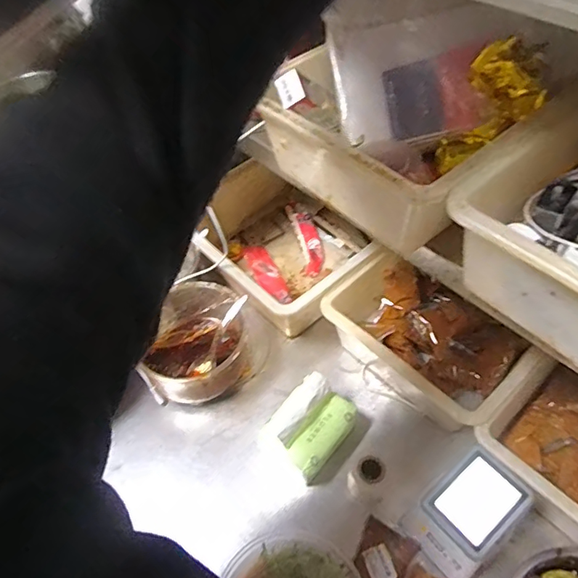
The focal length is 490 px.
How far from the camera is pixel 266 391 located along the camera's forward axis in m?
0.75

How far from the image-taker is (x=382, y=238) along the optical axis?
0.54 meters

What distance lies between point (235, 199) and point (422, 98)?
433 mm

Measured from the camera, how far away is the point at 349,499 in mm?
662

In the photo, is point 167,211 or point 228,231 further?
point 228,231

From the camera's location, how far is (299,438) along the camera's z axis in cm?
64.8

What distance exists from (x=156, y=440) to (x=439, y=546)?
41.1 cm

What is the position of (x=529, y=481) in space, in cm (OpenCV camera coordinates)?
(27.6, 22.2, 55.9)

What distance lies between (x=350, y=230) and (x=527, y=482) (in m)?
0.55

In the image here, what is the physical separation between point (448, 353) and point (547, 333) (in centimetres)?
31.8

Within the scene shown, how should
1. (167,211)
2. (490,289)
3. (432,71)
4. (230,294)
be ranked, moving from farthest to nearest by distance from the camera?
1. (230,294)
2. (432,71)
3. (490,289)
4. (167,211)

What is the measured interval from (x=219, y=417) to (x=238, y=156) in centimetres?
46.4

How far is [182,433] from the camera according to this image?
0.73 m

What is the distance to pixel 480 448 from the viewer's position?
1.915 feet

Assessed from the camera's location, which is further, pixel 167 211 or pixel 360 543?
pixel 360 543

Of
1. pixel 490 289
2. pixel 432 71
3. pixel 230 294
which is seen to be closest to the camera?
pixel 490 289

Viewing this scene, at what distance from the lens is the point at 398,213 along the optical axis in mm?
475

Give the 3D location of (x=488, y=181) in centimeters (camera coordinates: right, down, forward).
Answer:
(18.1, -9.7, 43.9)

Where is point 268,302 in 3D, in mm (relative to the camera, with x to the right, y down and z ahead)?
(-30, 20, 715)

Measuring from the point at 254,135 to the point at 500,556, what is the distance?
2.120ft

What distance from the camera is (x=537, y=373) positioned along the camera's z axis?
66.5 cm

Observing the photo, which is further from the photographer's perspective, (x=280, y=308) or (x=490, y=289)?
(x=280, y=308)

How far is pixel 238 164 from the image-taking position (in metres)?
0.91
